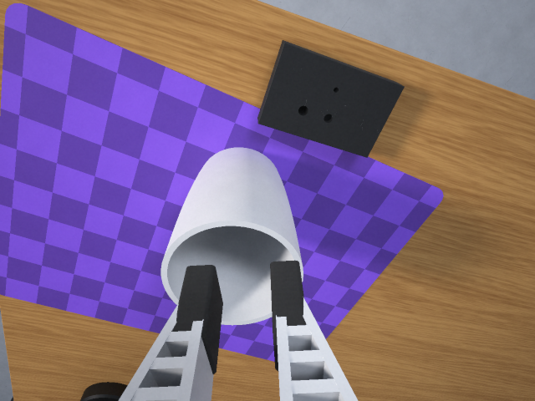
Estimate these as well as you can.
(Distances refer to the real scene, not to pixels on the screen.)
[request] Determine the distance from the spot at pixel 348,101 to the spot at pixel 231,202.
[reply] 13cm
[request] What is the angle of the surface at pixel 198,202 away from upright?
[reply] 1 degree
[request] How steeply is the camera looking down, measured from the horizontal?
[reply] 59 degrees
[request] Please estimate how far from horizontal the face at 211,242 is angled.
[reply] 87 degrees
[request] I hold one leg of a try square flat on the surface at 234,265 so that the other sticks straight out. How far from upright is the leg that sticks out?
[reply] 88 degrees
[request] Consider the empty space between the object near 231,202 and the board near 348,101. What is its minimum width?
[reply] 3cm
